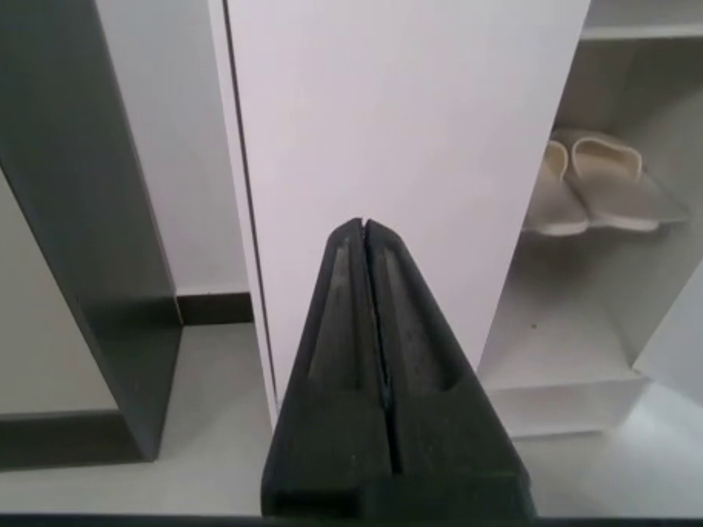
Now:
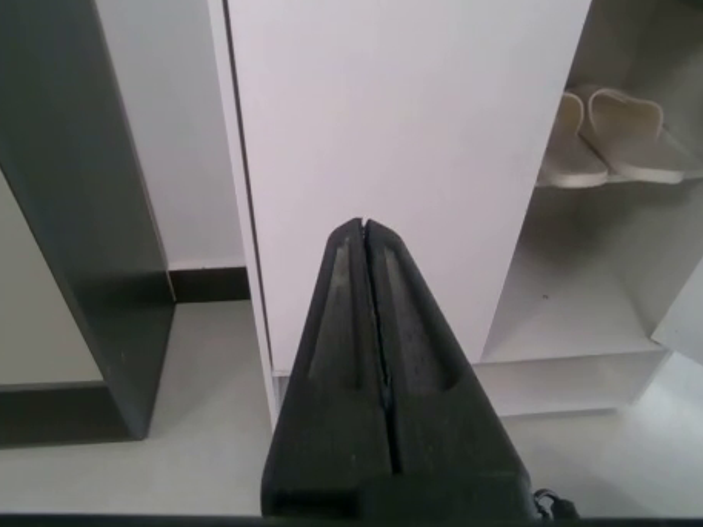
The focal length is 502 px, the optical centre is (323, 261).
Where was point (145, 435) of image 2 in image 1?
[156, 456]
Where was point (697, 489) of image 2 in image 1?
[676, 508]
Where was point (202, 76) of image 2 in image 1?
[210, 118]
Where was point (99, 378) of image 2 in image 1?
[112, 405]
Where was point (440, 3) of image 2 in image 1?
[432, 87]
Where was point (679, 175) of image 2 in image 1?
[655, 223]
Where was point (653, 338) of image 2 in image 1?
[634, 368]
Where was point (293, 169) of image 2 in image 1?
[298, 225]
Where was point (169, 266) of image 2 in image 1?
[177, 291]
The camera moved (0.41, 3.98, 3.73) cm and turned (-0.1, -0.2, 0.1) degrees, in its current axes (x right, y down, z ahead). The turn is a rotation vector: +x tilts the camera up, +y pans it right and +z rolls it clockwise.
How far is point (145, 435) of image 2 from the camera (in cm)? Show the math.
Match in image 1: (156, 456)
Lens distortion: small
Corrected for the turn = (156, 456) rotated by (0.1, 0.2, -0.1) degrees = (158, 455)
Disparity in y = 455 − 435 = 20 px
Pixels from centre = 455 − 261 = 194 px
Depth = (focal length × move down − pixels from centre × move ahead) / disparity = (502 × 3.98 − 194 × 3.73) / 20 = (1997.96 − 723.62) / 20 = 1274.34 / 20 = 63.7 cm
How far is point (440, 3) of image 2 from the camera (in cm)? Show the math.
Match in image 1: (432, 87)
Lens distortion: small
Corrected for the turn = (432, 87) rotated by (0.1, 0.2, -0.1) degrees = (434, 86)
Disparity in y = 86 − 3 = 83 px
Pixels from centre = 86 − 261 = -175 px
Depth = (focal length × move down − pixels from centre × move ahead) / disparity = (502 × 3.98 − (-175) × 3.73) / 83 = (1997.96 − (-652.75)) / 83 = 2650.71 / 83 = 31.9 cm
